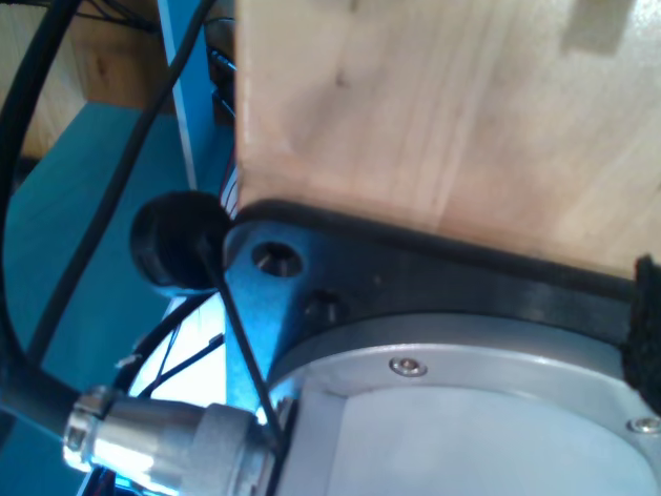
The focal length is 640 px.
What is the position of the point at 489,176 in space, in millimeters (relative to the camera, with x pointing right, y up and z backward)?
(29, 13, -116)

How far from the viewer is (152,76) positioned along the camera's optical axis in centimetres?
109.1

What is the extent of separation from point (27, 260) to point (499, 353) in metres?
1.00

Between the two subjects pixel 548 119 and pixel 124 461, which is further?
pixel 124 461

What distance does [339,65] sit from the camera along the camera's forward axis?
0.11 meters

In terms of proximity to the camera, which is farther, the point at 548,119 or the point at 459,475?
the point at 459,475

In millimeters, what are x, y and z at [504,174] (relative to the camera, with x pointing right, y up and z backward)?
(31, 13, -116)

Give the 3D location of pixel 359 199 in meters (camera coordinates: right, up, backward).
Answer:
(0.006, 0.010, -0.127)

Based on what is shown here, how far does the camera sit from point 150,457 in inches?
5.72

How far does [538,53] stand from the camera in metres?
0.10

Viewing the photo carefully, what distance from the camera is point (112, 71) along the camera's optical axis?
3.623 feet

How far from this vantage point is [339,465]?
15.7cm

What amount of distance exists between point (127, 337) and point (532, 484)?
2.727ft

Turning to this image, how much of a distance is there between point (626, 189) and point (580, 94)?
0.072ft

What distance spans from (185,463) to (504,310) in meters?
0.08

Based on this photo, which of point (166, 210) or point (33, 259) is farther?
point (33, 259)

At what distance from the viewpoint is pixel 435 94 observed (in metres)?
0.11

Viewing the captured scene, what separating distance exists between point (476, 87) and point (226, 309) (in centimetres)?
7.2

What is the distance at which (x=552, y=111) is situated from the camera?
0.10 meters

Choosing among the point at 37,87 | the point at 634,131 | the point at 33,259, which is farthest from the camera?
the point at 33,259

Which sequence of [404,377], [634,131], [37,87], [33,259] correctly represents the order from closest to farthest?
[634,131] → [404,377] → [37,87] → [33,259]

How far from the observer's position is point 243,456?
0.476 ft

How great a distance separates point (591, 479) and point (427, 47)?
99 mm
